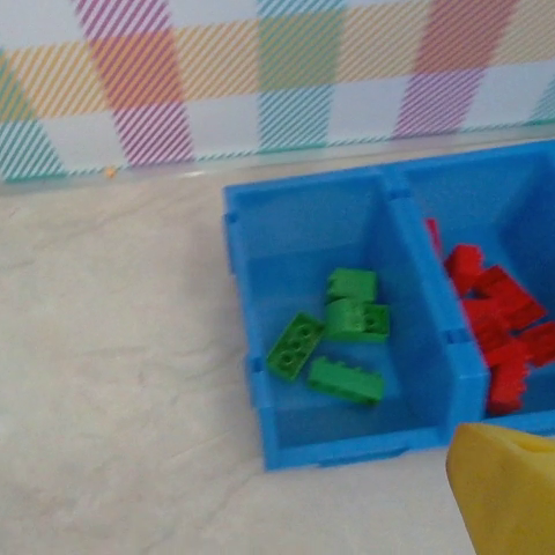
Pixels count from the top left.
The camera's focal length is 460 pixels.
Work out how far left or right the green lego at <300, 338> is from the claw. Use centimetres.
Something like 8 centimetres right.
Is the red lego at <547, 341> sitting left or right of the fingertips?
Right for the red lego at <547, 341>.
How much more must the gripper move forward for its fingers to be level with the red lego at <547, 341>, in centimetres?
Roughly 27 centimetres.
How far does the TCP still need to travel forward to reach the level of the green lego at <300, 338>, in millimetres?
296 millimetres.
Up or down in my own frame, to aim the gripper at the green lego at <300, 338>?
Shift down.
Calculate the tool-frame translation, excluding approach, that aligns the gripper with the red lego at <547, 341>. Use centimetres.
Go 30 centimetres right and 16 centimetres down.
